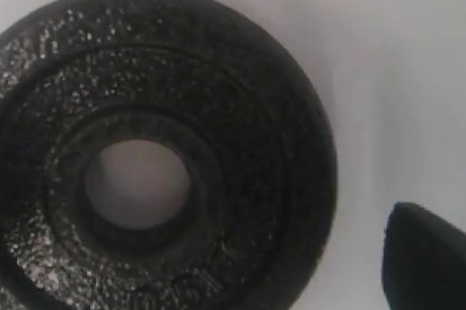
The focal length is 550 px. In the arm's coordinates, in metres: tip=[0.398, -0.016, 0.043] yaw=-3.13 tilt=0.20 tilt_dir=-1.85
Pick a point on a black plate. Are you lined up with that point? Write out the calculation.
Black plate: at (134, 182)
Spot straight below the gripper: (164, 194)
Offset right in the picture ≈ -0.008 m
Offset up in the picture ≈ 0.003 m
Picture right, in the arm's axes = (cos(yaw), sin(yaw)) = (cos(-3.13), sin(-3.13)) = (-1.000, -0.012)
Picture up, in the arm's axes = (-sin(yaw), cos(yaw)) = (0.012, -1.000)
Move = offset right × picture right + offset up × picture up = -0.008 × (-1.000, -0.012) + 0.003 × (0.012, -1.000) = (0.008, -0.003) m
Goal = tip + move = (0.398, -0.016) + (0.008, -0.003) = (0.406, -0.019) m
Length of the move = √(0.008² + (-0.003)²) = 0.009 m
Lined up (within 0.02 m)? 0.009 < 0.02, so yes
